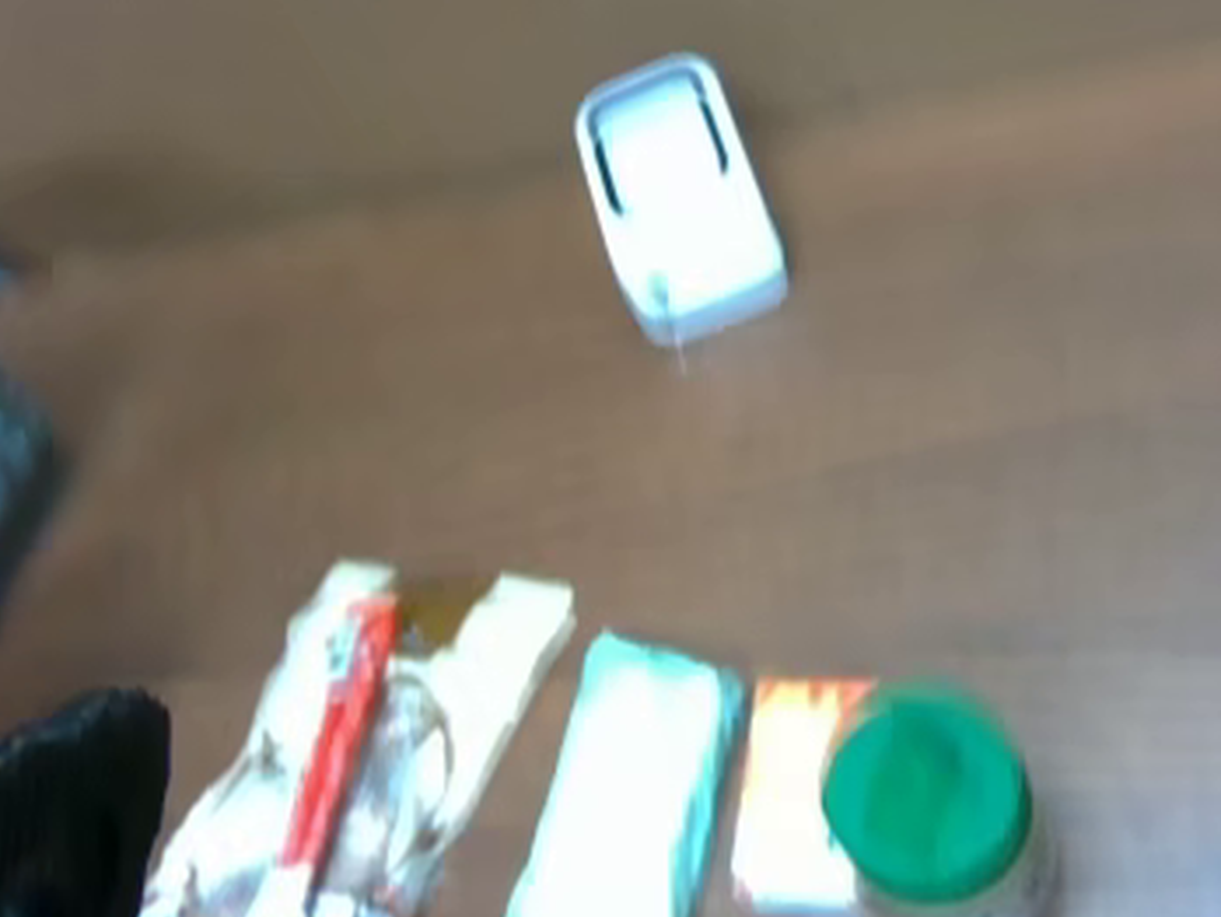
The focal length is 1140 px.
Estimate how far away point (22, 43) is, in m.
0.820
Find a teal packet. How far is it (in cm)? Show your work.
Pixel: (620, 848)
Endpoints: (547, 798), (707, 835)
Span in the image = √((707 - 547)² + (835 - 798)²) = 164 px
Actual span ≈ 6.8 cm
Depth = focal length · actual span / span in the image = 1140 · 6.8 / 164 = 47.3 cm
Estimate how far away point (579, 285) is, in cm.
71.6
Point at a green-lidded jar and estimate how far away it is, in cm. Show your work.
Pixel: (928, 796)
Endpoints: (855, 863), (1025, 781)
Span in the image = √((1025 - 855)² + (863 - 781)²) = 189 px
Actual span ≈ 5.9 cm
Depth = focal length · actual span / span in the image = 1140 · 5.9 / 189 = 35.6 cm
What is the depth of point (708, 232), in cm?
61.4
